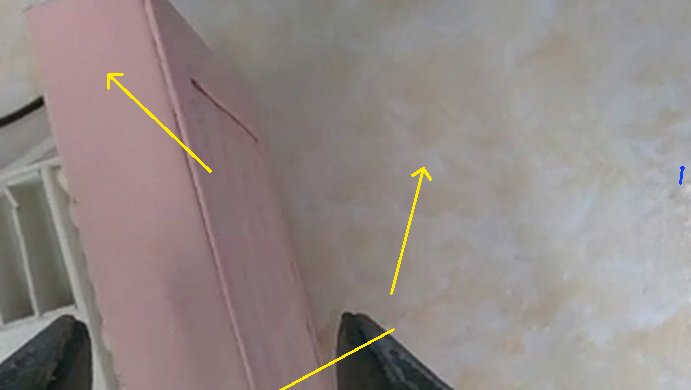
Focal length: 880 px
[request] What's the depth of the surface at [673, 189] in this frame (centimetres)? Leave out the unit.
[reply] 38.6
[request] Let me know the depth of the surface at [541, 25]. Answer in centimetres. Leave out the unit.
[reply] 39.6
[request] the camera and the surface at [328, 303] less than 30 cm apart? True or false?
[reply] False.
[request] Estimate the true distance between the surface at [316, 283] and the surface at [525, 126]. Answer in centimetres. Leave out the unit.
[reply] 11.9
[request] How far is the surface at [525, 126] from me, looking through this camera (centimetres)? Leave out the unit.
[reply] 39.8
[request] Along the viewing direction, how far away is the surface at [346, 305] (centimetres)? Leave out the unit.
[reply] 41.6
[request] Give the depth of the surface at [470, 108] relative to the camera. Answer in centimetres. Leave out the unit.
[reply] 40.3
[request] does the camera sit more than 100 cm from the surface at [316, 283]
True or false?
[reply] False.
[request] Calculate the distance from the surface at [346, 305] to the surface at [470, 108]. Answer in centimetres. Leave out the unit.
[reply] 10.7
